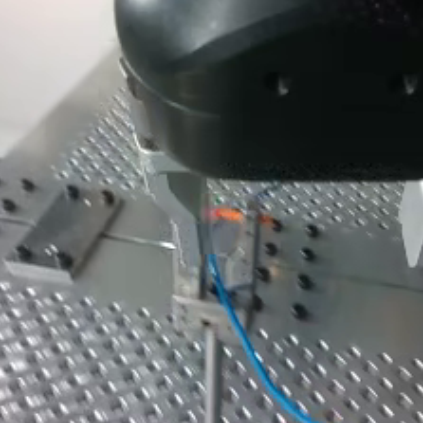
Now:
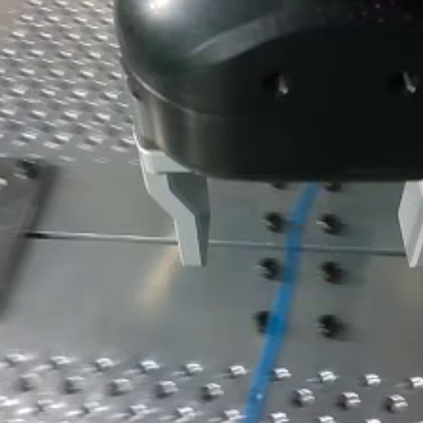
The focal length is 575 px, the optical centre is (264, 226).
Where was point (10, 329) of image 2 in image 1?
[84, 286]
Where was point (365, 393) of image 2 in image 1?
[317, 352]
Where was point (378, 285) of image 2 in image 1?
[337, 293]
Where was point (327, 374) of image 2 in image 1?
[293, 338]
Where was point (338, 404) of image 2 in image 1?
[299, 356]
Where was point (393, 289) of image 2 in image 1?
[347, 297]
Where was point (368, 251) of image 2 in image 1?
[333, 274]
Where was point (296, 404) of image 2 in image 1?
[270, 352]
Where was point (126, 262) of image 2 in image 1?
[166, 259]
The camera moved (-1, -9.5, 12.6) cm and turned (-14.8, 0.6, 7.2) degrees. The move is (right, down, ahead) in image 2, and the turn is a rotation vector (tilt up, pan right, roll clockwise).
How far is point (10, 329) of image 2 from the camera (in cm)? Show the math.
Match in image 1: (84, 286)
Lens distortion: small
Corrected for the turn = (84, 286) rotated by (14.8, -0.6, -7.2) degrees = (77, 160)
Shift in y = 160 - 329 = -169 px
Pixels from centre = 160 - 226 = -66 px
Depth = (focal length * move down - pixels from centre * move ahead) / shift = (575 * (-9.5) - (-66) * 12.6) / (-169) = (-5462.5 - (-831.6)) / (-169) = -4630.9 / (-169) = 27.4 cm
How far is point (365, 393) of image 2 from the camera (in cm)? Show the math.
Match in image 1: (317, 352)
Lens distortion: small
Corrected for the turn = (317, 352) rotated by (14.8, -0.6, -7.2) degrees = (316, 195)
Shift in y = 195 - 393 = -198 px
Pixels from centre = 195 - 226 = -31 px
Depth = (focal length * move down - pixels from centre * move ahead) / shift = (575 * (-9.5) - (-31) * 12.6) / (-198) = (-5462.5 - (-390.6)) / (-198) = -5071.9 / (-198) = 25.6 cm
